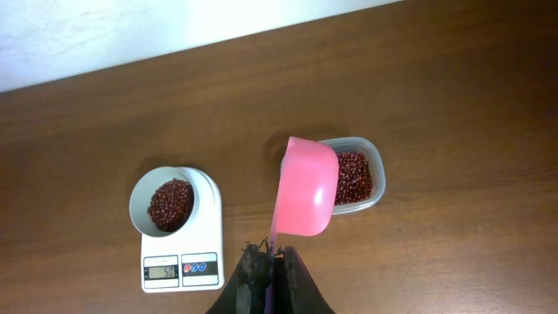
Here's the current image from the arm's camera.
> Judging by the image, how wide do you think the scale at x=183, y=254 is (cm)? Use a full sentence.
The true width of the scale at x=183, y=254 is 13.5 centimetres.
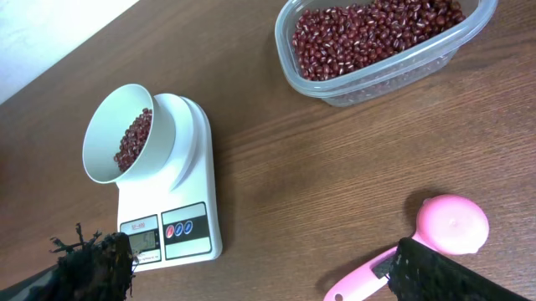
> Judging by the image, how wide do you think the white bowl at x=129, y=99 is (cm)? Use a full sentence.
The true width of the white bowl at x=129, y=99 is 11.8 centimetres.
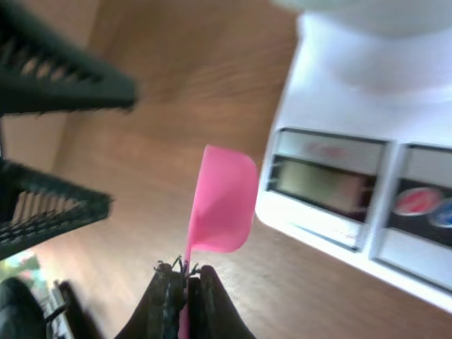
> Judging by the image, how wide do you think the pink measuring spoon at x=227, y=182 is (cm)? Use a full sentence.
The true width of the pink measuring spoon at x=227, y=182 is 2.3 centimetres.
